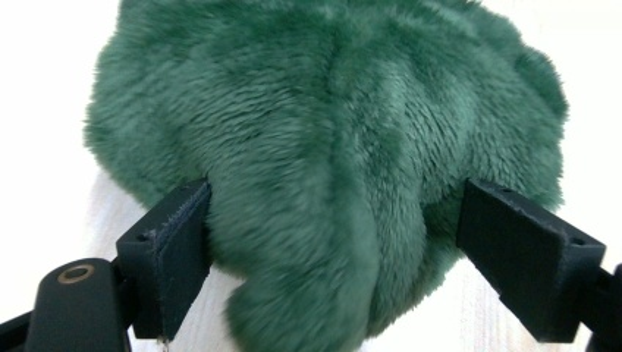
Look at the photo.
Q1. Camera-to-plush toy seen at column 330, row 110 range? Report lengths in centimeters. Just the number.
A1. 7.4

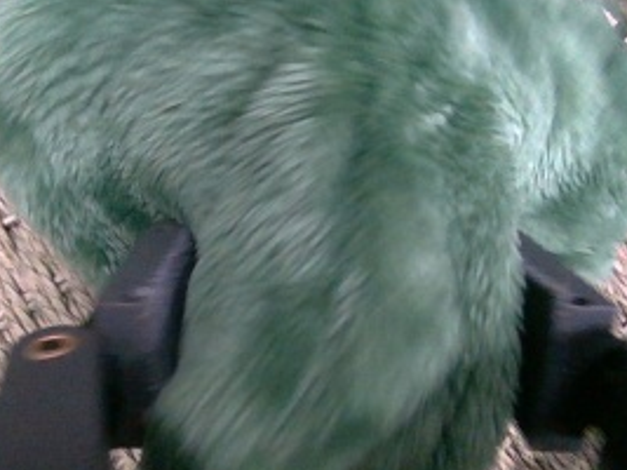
Q2. Camera-to-spot at column 395, row 262 range? Report lengths in centimeters. Just the number.
A2. 8.0

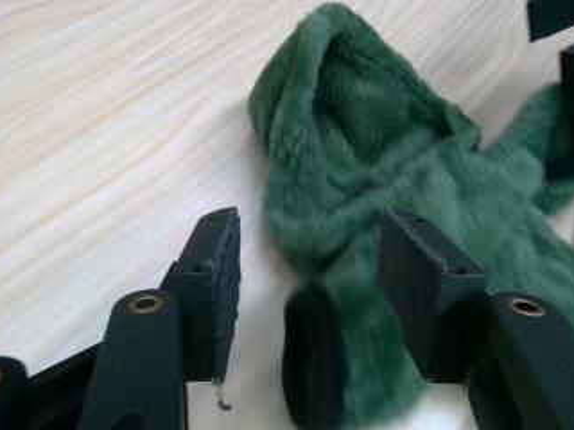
Q3. Camera-to-black-cuffed sleeve seen at column 309, row 357 range? Report lengths in centimeters. Just the number.
A3. 13.5

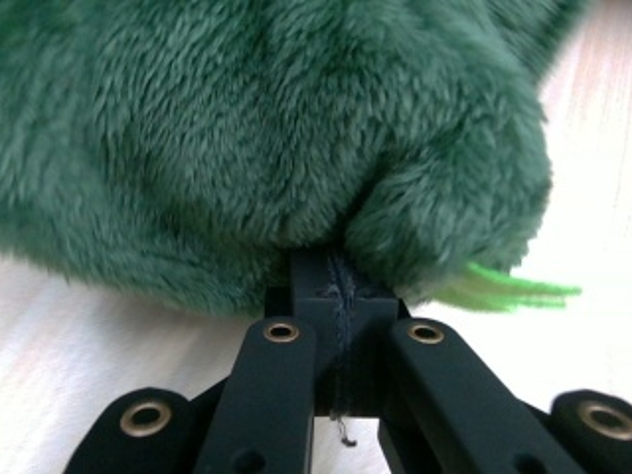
Q4. Camera-to-spot at column 16, row 99 range? Report lengths in centimeters. Just the number.
A4. 6.5

